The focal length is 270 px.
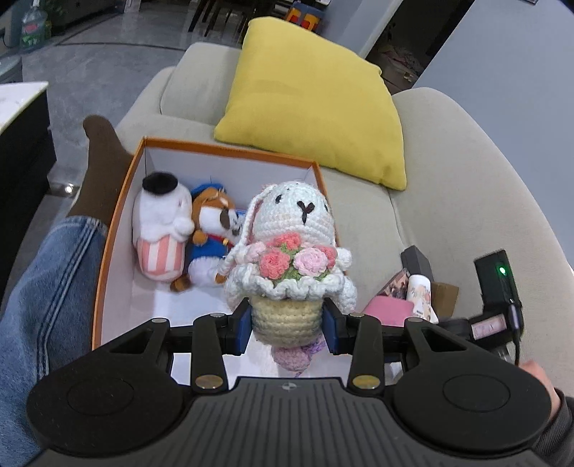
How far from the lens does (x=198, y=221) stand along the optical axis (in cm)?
28.1

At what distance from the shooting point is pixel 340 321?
106mm

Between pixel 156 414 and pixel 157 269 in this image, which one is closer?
pixel 156 414

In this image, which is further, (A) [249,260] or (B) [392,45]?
(B) [392,45]

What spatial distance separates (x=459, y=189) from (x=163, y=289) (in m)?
0.573

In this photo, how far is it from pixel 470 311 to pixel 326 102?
1.615ft

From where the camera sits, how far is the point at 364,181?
586 mm

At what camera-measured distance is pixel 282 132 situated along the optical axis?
18.63 inches

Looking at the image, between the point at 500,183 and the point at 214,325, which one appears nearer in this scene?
the point at 214,325

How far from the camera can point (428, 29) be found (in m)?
2.680

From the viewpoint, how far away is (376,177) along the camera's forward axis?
575 millimetres

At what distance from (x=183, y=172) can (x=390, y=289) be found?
33.7 centimetres

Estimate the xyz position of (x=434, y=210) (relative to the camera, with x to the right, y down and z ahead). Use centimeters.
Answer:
(32.0, -6.7, 52.6)

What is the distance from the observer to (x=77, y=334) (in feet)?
0.531

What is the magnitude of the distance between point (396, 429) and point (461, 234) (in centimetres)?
53.1

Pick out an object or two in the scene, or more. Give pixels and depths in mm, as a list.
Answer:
- square yellow cushion [312,104]: 477 mm
- beige fabric sofa [448,201]: 500 mm

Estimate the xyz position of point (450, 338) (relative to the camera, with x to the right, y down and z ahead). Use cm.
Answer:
(5.5, 3.3, 7.6)

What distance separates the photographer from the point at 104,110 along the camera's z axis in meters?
0.956
